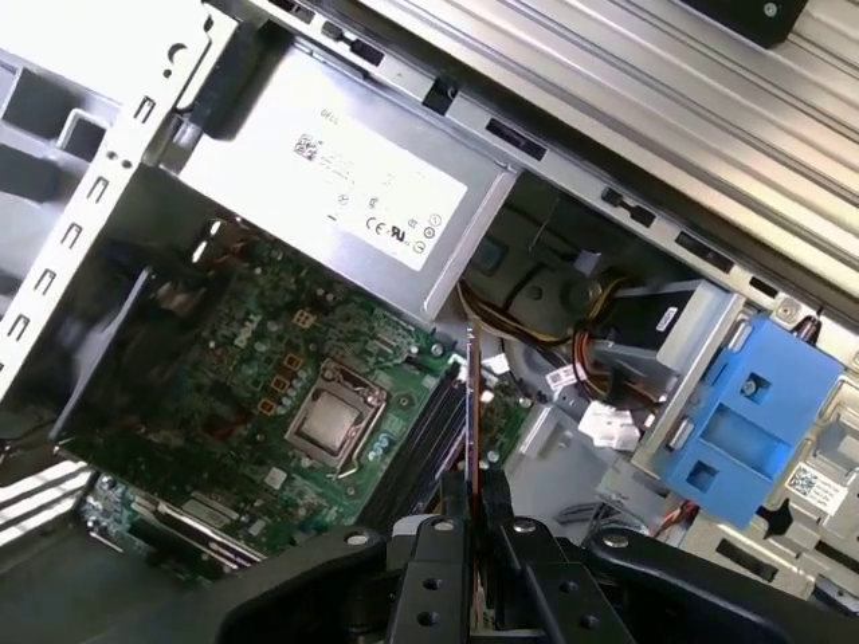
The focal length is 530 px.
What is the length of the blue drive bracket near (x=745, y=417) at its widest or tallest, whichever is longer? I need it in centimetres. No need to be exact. It's 8 cm long.
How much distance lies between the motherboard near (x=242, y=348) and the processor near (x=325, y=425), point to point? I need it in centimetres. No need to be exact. It's about 8 cm.
